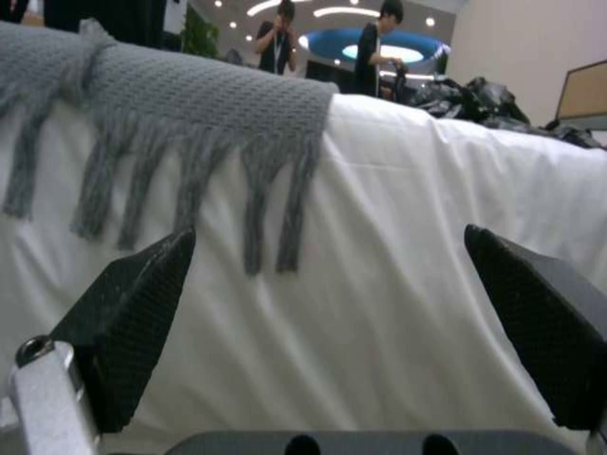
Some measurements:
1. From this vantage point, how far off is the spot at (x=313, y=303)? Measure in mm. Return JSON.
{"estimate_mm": 276}
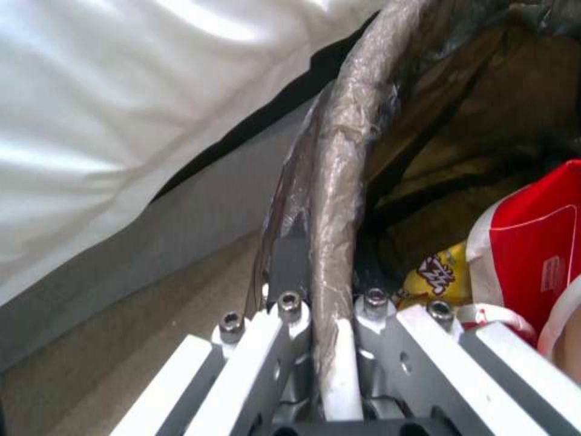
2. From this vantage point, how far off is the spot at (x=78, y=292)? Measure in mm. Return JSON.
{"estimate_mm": 503}
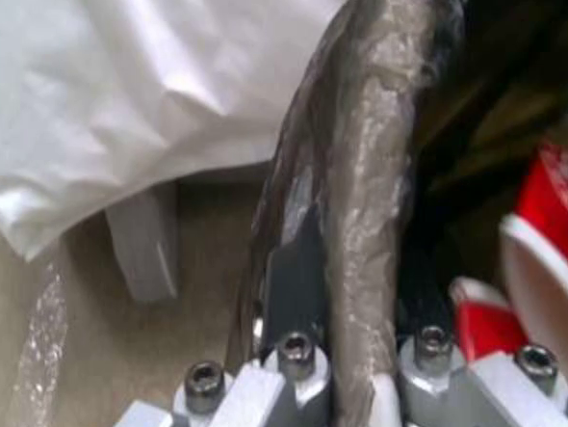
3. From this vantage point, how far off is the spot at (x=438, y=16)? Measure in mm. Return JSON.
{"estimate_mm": 114}
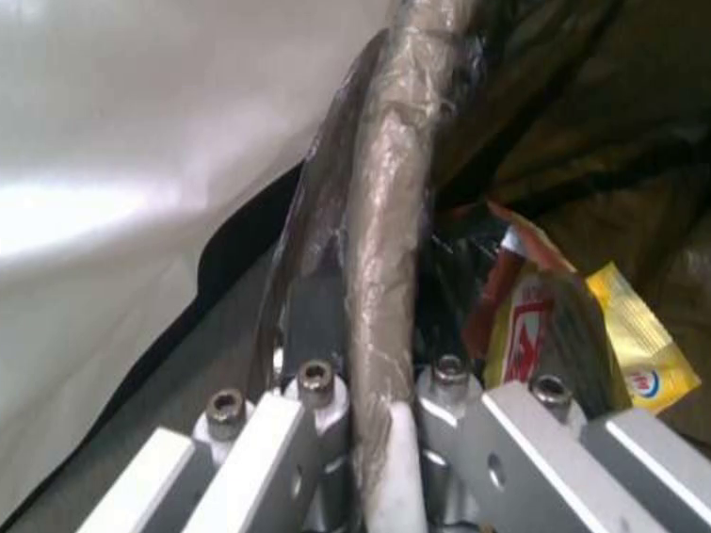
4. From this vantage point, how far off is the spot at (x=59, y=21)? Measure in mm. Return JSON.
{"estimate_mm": 140}
